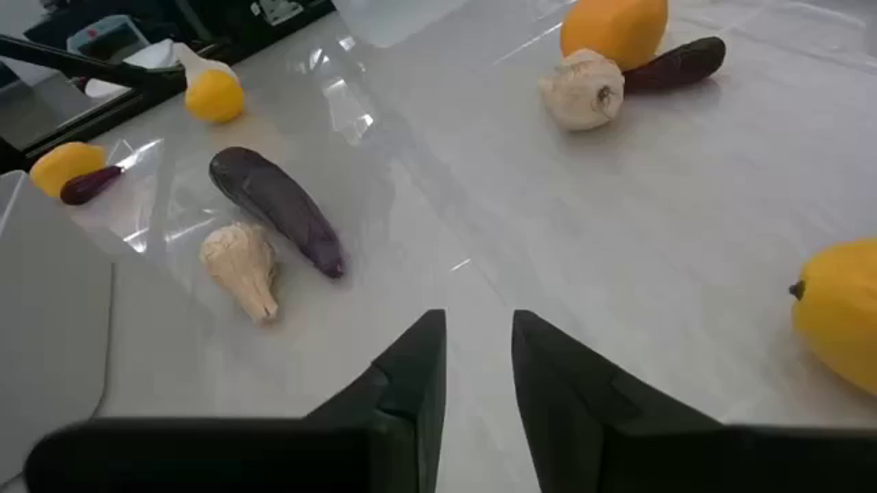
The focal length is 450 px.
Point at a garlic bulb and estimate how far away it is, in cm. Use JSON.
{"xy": [583, 91], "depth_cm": 23.5}
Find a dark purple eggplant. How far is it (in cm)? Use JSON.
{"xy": [248, 177], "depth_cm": 29.1}
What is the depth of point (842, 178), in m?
0.187
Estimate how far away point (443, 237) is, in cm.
24.4
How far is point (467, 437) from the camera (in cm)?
16.8
